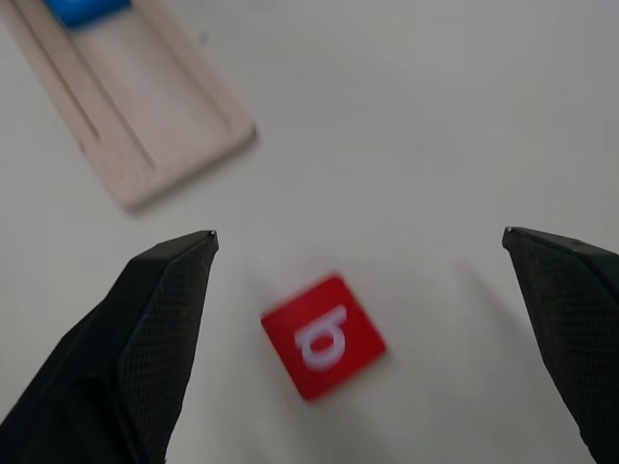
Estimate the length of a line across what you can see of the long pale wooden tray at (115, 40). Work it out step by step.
Actual span: about 6.7 cm
Endpoints: (46, 86), (165, 9)
Span in pixels = sqrt((165 - 46)^2 + (86 - 9)^2) = 142 px
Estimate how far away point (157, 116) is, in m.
0.181
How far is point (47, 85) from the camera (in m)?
0.181
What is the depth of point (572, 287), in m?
0.077
